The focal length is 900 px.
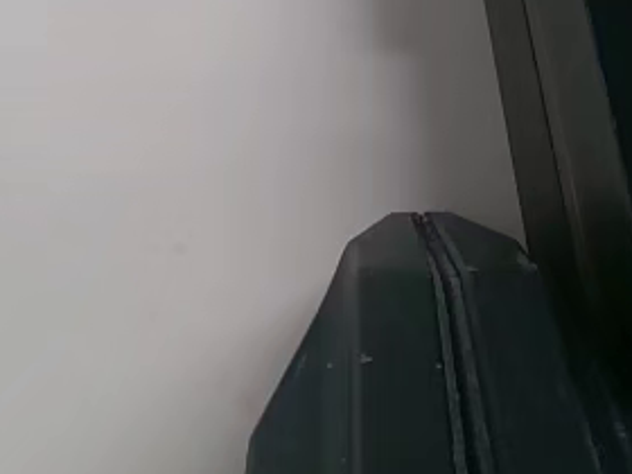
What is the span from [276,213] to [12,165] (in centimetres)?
3.2

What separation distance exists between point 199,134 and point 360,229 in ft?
0.073

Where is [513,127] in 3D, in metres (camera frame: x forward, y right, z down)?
(0.092, 0.021, -0.011)

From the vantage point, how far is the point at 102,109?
107mm

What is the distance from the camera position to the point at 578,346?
72 mm

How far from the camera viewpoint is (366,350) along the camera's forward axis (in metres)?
0.068

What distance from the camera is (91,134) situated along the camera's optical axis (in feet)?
0.349

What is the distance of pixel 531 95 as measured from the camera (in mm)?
88

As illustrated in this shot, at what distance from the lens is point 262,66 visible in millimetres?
109

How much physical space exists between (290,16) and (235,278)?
0.113 feet

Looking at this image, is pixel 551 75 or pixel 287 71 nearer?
pixel 551 75

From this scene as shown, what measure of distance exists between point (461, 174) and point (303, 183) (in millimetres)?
18

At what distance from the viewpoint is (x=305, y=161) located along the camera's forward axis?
0.104 m

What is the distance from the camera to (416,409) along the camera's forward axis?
0.212ft

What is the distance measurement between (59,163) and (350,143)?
0.113ft

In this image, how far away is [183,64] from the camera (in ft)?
0.358

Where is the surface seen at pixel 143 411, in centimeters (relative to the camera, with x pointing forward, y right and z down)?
(9.5, -1.8, 1.8)

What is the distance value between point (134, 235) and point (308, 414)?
0.043 m

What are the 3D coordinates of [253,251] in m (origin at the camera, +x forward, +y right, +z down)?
(0.101, -0.007, 0.001)
